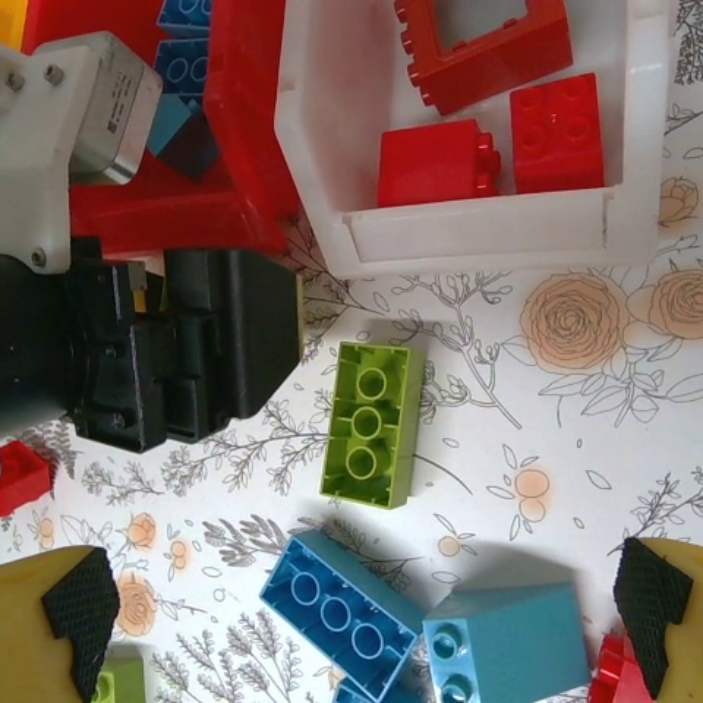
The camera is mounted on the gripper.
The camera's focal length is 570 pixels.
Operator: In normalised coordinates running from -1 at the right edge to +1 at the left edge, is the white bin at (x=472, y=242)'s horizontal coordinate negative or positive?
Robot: negative
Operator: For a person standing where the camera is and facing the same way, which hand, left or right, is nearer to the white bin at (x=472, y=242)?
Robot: right
